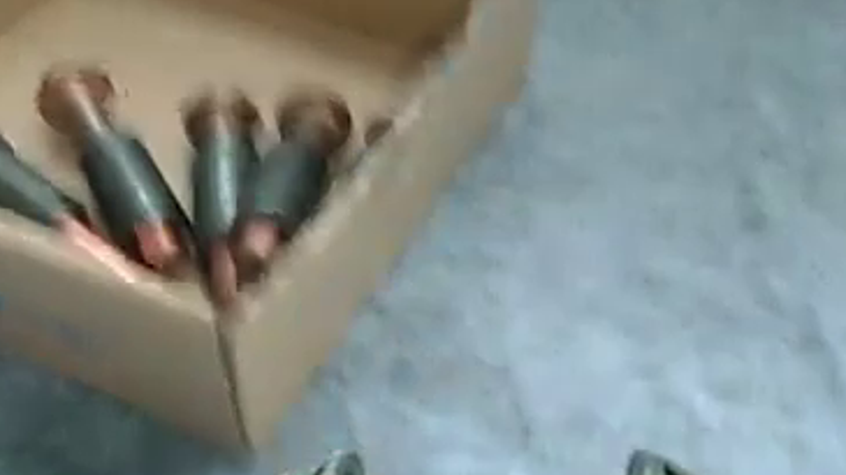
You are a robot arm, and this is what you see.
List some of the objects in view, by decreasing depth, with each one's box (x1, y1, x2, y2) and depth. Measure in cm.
black and copper cylinder: [183, 90, 262, 306]; 27.6 cm
black and copper cylinder: [232, 88, 352, 285]; 26.0 cm
black and copper cylinder: [37, 67, 195, 276]; 25.4 cm

